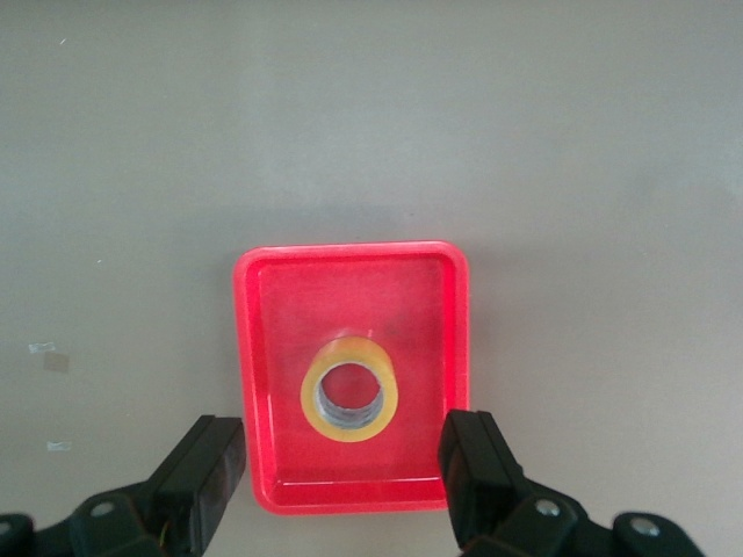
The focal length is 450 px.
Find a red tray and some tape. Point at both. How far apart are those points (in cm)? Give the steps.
Red tray: at (398, 295), depth ≈ 54.0 cm
Tape: at (341, 424), depth ≈ 52.7 cm
Difference across the image ≈ 16.5 cm
Depth difference = 54.0 - 52.7 = 1.3 cm
Total distance = sqrt(difference across the image^2 + depth difference^2) = sqrt(16.5^2 + 1.3^2) = 16.6 cm
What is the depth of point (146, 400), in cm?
56.3
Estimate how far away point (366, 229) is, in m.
0.53
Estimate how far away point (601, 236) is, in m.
0.53
